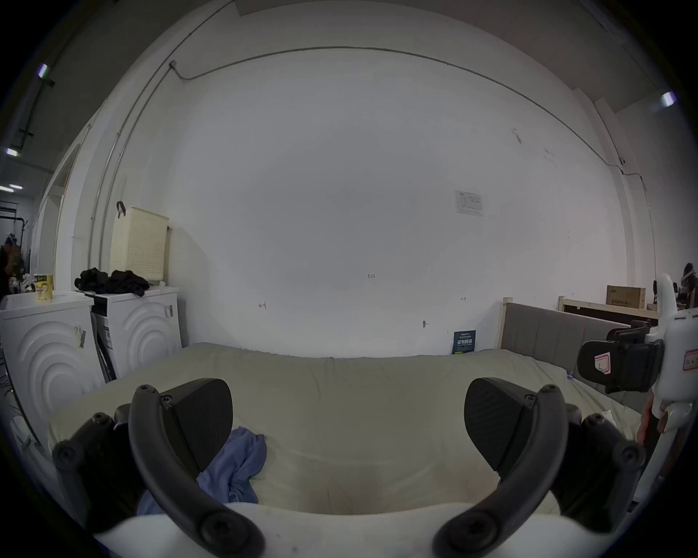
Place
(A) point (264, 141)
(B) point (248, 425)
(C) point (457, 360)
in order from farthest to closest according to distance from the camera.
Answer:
(A) point (264, 141), (C) point (457, 360), (B) point (248, 425)

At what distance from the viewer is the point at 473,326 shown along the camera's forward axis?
120.7cm

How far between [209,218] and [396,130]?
1.423m

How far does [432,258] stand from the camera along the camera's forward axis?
1193 millimetres

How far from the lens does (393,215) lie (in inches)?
46.59

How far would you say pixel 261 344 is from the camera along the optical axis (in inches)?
46.28

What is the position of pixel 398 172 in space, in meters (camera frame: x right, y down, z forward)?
(0.316, -0.689, 1.179)

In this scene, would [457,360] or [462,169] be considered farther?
[462,169]

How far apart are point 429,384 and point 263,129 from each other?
185.9 centimetres

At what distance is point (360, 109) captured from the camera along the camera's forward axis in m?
1.165

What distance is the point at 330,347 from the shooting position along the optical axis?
1184 millimetres

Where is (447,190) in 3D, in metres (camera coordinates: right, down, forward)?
(0.651, -0.592, 1.188)

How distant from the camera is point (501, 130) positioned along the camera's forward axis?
3.895 feet

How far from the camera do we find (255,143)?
115.4 centimetres

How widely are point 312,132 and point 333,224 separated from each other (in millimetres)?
704

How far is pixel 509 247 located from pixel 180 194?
249.6cm

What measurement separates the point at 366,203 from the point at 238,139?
1085mm

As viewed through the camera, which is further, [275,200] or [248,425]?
[275,200]

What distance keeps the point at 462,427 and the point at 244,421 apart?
678mm

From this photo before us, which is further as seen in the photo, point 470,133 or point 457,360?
point 470,133

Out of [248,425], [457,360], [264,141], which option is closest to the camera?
[248,425]

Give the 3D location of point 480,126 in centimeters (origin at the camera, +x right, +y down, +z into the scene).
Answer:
(110.1, -128.7, 118.4)

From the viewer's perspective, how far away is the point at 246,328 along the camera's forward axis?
1174 millimetres
